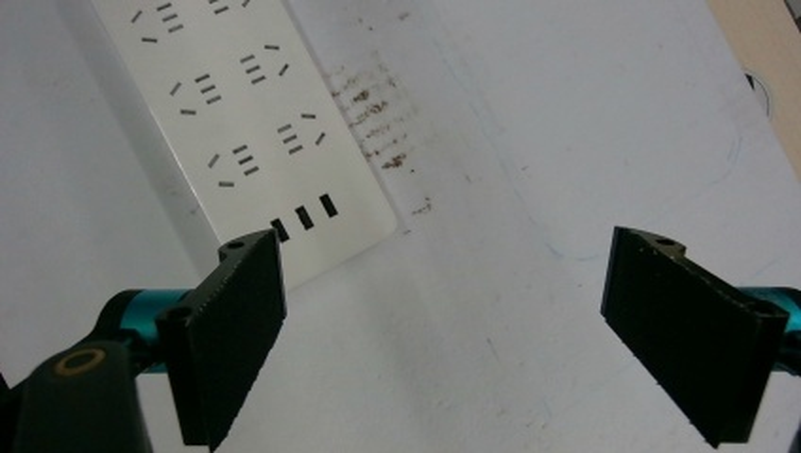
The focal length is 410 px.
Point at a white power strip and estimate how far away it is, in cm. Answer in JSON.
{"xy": [218, 61], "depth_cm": 21.3}
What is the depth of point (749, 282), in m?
0.282
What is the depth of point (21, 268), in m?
0.216
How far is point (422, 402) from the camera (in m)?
0.241
